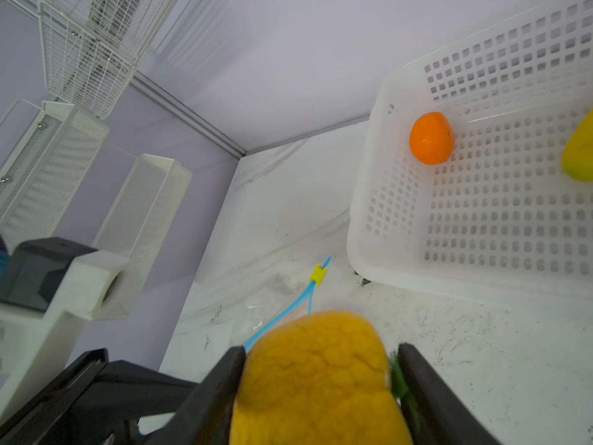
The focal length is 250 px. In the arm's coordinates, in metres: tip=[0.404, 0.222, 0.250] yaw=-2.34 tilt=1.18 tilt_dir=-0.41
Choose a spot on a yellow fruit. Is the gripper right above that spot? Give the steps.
Yellow fruit: pixel (315, 383)
Going straight down, the gripper lands at: (316, 357)
Offset right in the picture: about 0.017 m
Offset up in the picture: about -0.009 m
Picture right, in the arm's axes = (cos(yaw), sin(yaw)) = (cos(-2.34), sin(-2.34)) = (-0.696, -0.718)
Picture up, in the arm's axes = (-sin(yaw), cos(yaw)) = (0.718, -0.696)
Move = offset right * picture right + offset up * picture up = 0.017 * (-0.696, -0.718) + (-0.009) * (0.718, -0.696) = (-0.018, -0.006) m
Goal = tip + move = (0.404, 0.222) + (-0.018, -0.006) = (0.386, 0.216) m
Distance to move = sqrt((-0.018)^2 + (-0.006)^2) = 0.019 m
Lined up (within 0.02 m)? 0.019 < 0.02, so yes
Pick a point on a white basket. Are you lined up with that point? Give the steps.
White basket: pixel (485, 227)
Going straight down, the gripper lands at: (316, 357)
Offset right in the picture: about 0.060 m
Offset up in the picture: about 0.129 m
Picture right, in the arm's axes = (cos(yaw), sin(yaw)) = (cos(-2.34), sin(-2.34)) = (-0.696, -0.718)
Picture up, in the arm's axes = (-sin(yaw), cos(yaw)) = (0.718, -0.696)
Move = offset right * picture right + offset up * picture up = 0.060 * (-0.696, -0.718) + 0.129 * (0.718, -0.696) = (0.051, -0.133) m
Goal = tip + move = (0.404, 0.222) + (0.051, -0.133) = (0.455, 0.089) m
Distance to move = sqrt(0.051^2 + (-0.133)^2) = 0.142 m
Lined up (within 0.02 m)? 0.142 >= 0.02, so no
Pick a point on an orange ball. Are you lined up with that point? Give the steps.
Orange ball: pixel (431, 133)
Going straight down, the gripper lands at: (316, 357)
Offset right in the picture: about 0.046 m
Offset up in the picture: about 0.233 m
Picture right, in the arm's axes = (cos(yaw), sin(yaw)) = (cos(-2.34), sin(-2.34)) = (-0.696, -0.718)
Picture up, in the arm's axes = (-sin(yaw), cos(yaw)) = (0.718, -0.696)
Move = offset right * picture right + offset up * picture up = 0.046 * (-0.696, -0.718) + 0.233 * (0.718, -0.696) = (0.135, -0.195) m
Goal = tip + move = (0.404, 0.222) + (0.135, -0.195) = (0.539, 0.027) m
Distance to move = sqrt(0.135^2 + (-0.195)^2) = 0.237 m
Lined up (within 0.02 m)? 0.237 >= 0.02, so no
